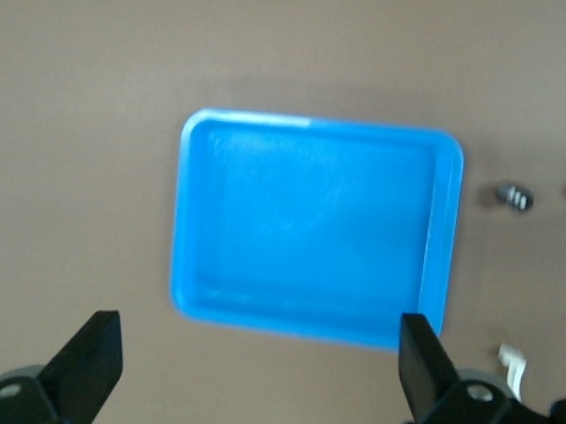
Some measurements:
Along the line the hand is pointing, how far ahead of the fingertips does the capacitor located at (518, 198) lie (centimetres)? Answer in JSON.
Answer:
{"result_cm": 35.4}
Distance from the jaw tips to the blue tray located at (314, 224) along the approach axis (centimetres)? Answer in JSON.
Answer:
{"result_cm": 42.6}
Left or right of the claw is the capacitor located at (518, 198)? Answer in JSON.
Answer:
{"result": "right"}
